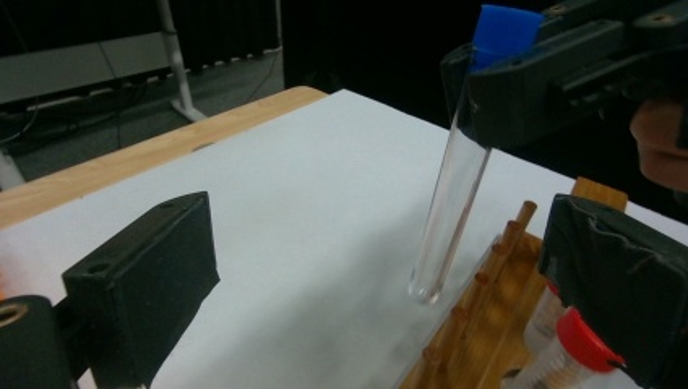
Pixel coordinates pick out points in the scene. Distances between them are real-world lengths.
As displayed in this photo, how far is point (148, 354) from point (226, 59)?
8.193 feet

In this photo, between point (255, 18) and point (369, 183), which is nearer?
point (369, 183)

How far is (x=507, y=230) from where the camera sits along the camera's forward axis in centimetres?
24.0

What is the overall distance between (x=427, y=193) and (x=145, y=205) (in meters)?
0.290

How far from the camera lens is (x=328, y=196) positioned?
1.217 feet

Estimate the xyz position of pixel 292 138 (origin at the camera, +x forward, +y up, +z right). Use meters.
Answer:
(0.458, 0.074, -0.066)

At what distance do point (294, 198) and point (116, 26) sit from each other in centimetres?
182.8

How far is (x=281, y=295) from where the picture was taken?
274 millimetres

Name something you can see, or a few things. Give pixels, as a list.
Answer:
- clear tube (450, 195)

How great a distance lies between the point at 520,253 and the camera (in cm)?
30.3

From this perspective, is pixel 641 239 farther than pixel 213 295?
No

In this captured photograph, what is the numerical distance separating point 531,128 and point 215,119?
0.502 m

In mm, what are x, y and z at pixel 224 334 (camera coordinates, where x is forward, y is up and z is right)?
(246, -98, -84)

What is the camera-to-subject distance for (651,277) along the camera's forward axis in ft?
0.197

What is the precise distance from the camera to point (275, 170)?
15.78 inches

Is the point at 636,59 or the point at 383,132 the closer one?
the point at 636,59

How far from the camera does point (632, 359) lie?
6.4cm

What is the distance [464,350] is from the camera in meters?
0.232
